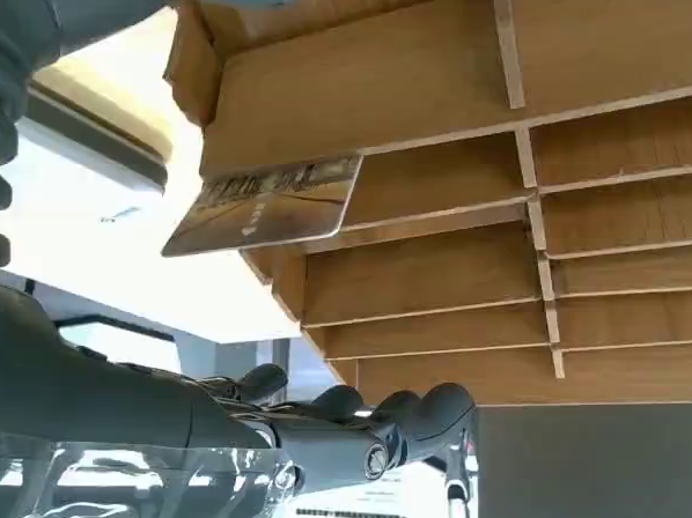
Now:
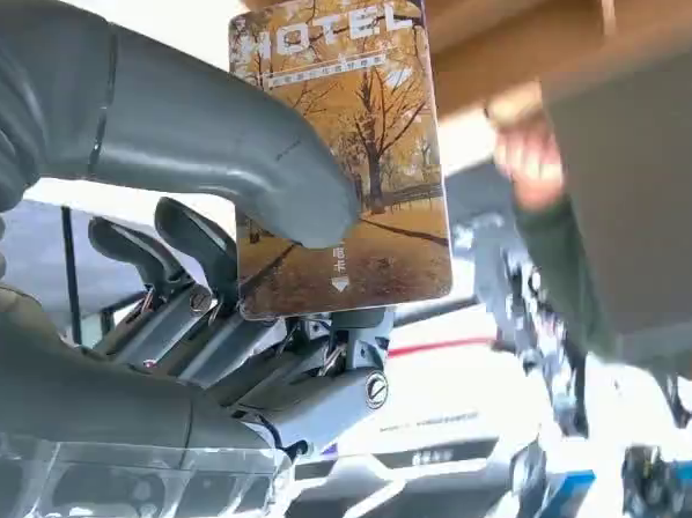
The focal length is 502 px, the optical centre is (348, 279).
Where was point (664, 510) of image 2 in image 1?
out of view
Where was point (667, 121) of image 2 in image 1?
[560, 411]
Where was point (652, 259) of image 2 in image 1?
out of view
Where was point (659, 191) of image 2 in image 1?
[542, 469]
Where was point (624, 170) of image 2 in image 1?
[519, 439]
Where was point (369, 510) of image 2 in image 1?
out of view
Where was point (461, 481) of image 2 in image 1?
out of view
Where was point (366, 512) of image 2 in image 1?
out of view
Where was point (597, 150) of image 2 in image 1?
[503, 413]
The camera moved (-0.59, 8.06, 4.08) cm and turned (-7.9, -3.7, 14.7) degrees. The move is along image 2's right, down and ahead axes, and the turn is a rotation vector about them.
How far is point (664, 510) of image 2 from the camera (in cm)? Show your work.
Match in image 1: out of view, so can't triangulate
Depth ≈ 183.9 cm
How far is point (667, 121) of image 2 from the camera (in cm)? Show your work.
Match in image 1: (560, 411)
Lens distortion: small
Without the rotation = (560, 411) rotated by (7.9, 3.7, -14.7) degrees = (613, 280)
Parallax in y = 280 − 121 = 159 px
Pixels from centre = 280 − 279 = 1 px
Depth = (focal length × move down − pixels from centre × move ahead) / parallax = (502 × 8.06 − 1 × 4.08) / 159 = (4046.12 − 4.08) / 159 = 4042.04 / 159 = 25.4 cm
